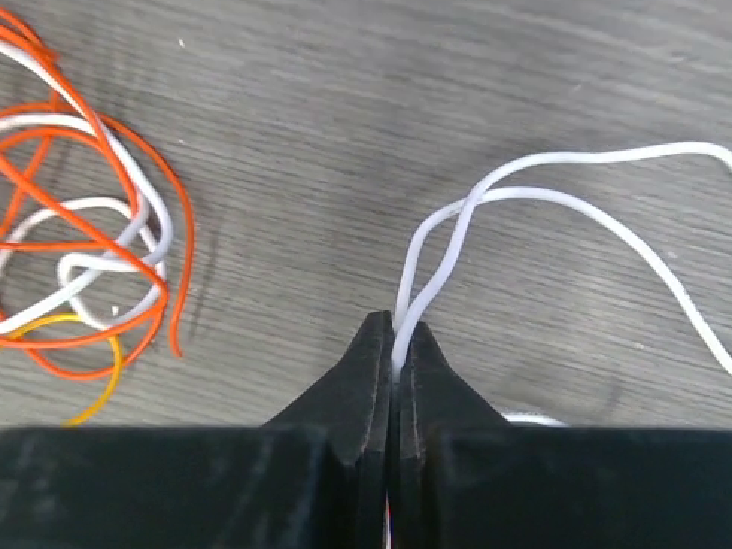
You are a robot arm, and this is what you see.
[request] Give the depth of the spot at <576, 199> relative to the camera. Round it. Reply in plain English.
[reply] The distance from the camera to the spot at <576, 199> is 6 in.
[request] Along the viewing direction, how far away is the spot at <574, 267>? Round it. Reply in plain English.
[reply] The camera is separated from the spot at <574, 267> by 6 in.
[request] how far is the spot at <456, 9> from the spot at <315, 457> in real life
Round it. Reply in plain English.
[reply] The straight-line distance between the spot at <315, 457> and the spot at <456, 9> is 5 in.
[request] How much distance separates the camera from the spot at <456, 9>? Round it. Reply in plain English.
[reply] The distance from the camera to the spot at <456, 9> is 6 in.
[request] dist the spot at <38, 491> to the spot at <431, 196>? Round it. Reply in plain English.
[reply] The Euclidean distance from the spot at <38, 491> to the spot at <431, 196> measures 5 in.
[request] What's the depth to the spot at <431, 196>? Round it. Reply in plain English.
[reply] Measured from the camera, the spot at <431, 196> is 6 in away.
[request] which one is more distant the spot at <315, 457> or the spot at <477, 333>
Reply in plain English.
[reply] Comparing how far the spot at <315, 457> and the spot at <477, 333> are from the camera, the farther is the spot at <477, 333>.
[request] Is the spot at <38, 491> out past 0.9 in from the camera?
[reply] Yes.
